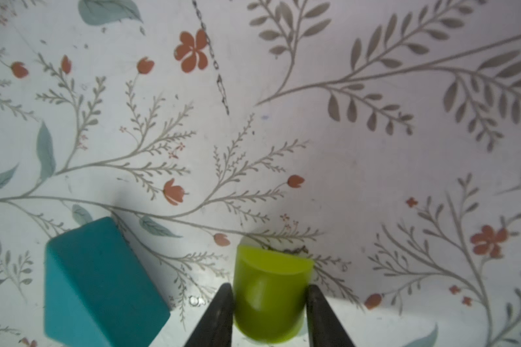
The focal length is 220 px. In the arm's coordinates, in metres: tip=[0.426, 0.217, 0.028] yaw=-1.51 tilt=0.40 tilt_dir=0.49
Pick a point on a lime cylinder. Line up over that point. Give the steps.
Lime cylinder: pixel (273, 276)
Going straight down, the gripper lands at: (270, 298)
Offset right in the picture ≈ 0.003 m
Offset up in the picture ≈ 0.014 m
Picture right, in the arm's axes = (cos(yaw), sin(yaw)) = (cos(-1.51), sin(-1.51)) = (0.061, -0.998)
Picture up, in the arm's axes = (-sin(yaw), cos(yaw)) = (0.998, 0.061)
Move = offset right · picture right + offset up · picture up = 0.003 · (0.061, -0.998) + 0.014 · (0.998, 0.061) = (0.014, -0.002) m
Goal = tip + move = (0.426, 0.217) + (0.014, -0.002) = (0.440, 0.215) m
Length of the move = √(0.014² + (-0.002)²) = 0.014 m
Lined up before the move (within 0.02 m)? 0.014 < 0.02, so yes
